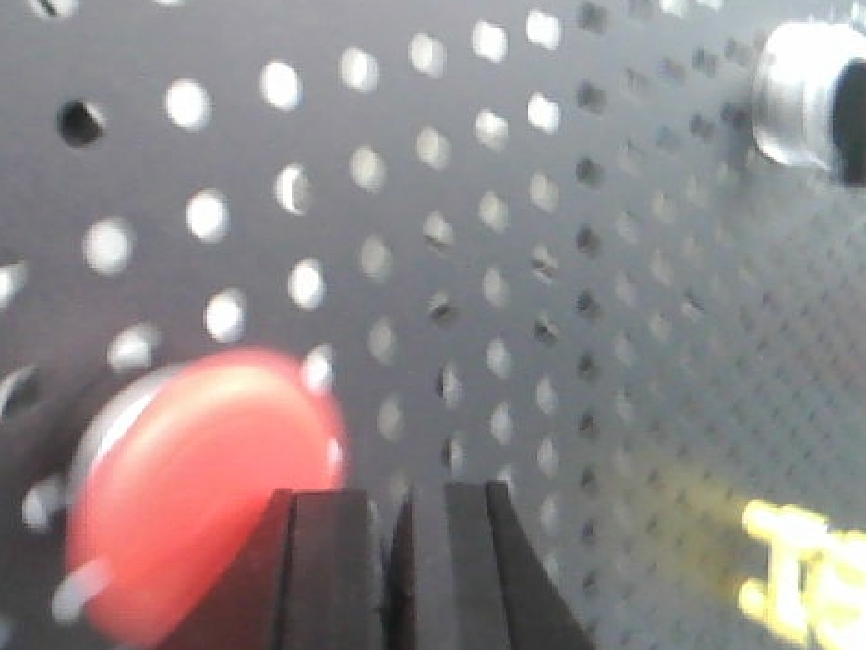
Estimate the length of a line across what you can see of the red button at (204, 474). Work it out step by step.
Physical size ≈ 3.7 cm
Opposite edges: (102, 564), (305, 387)
Size in the image = √((305 - 102)² + (564 - 387)²) = 269 px
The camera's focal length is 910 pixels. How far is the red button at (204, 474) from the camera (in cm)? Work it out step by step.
Depth = focal length · physical size / size in the image = 910 · 3.7 / 269 = 12.5 cm
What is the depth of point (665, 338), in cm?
23.7
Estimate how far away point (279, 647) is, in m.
0.079
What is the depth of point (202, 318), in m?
0.142
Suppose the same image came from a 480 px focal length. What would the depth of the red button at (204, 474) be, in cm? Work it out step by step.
Depth = focal length · physical size / size in the image = 480 · 3.7 / 269 = 6.6 cm
